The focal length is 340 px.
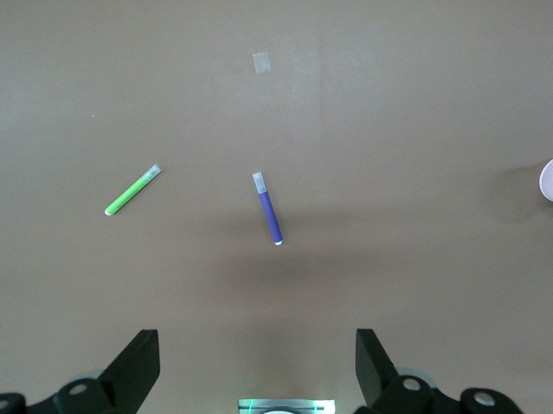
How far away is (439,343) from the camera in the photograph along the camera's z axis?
2.039ft

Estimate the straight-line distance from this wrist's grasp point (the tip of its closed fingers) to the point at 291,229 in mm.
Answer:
433

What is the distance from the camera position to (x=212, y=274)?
0.626m

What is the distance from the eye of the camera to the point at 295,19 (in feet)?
1.707

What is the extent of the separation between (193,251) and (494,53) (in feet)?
1.946

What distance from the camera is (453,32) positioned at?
50.7cm

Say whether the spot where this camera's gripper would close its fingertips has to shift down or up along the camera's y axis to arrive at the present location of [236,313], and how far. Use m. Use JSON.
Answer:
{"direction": "down", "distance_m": 0.135}

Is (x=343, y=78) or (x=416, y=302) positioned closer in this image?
(x=343, y=78)

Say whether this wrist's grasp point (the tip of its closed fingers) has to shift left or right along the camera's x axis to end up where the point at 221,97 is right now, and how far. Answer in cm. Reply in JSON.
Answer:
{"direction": "left", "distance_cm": 8.5}

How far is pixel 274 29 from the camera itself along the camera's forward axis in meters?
0.526

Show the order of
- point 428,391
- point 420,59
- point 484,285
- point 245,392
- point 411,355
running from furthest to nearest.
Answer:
1. point 245,392
2. point 411,355
3. point 484,285
4. point 420,59
5. point 428,391

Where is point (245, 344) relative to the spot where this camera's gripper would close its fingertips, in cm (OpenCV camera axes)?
(-5.5, 20.0, 48.9)

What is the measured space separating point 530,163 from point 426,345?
0.366 m

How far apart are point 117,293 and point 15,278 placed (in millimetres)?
209

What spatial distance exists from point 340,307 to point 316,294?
0.052 metres

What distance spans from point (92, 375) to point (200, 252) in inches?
14.78

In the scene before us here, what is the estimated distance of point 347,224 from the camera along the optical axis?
58.5 centimetres

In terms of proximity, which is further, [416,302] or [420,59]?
[416,302]

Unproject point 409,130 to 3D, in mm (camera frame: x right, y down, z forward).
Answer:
(212, -131, 543)

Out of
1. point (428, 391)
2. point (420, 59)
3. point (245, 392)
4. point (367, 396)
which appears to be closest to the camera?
point (428, 391)

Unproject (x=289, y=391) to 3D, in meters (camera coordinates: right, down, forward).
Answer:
(0.020, 0.364, 0.670)

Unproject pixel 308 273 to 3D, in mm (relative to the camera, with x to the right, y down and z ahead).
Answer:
(53, 115, 611)

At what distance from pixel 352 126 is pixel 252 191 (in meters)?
0.200

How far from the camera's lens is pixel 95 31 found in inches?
21.50

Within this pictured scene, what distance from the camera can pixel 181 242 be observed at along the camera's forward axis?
0.617 meters

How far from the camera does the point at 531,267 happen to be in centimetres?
57.6

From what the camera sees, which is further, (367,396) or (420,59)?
(420,59)
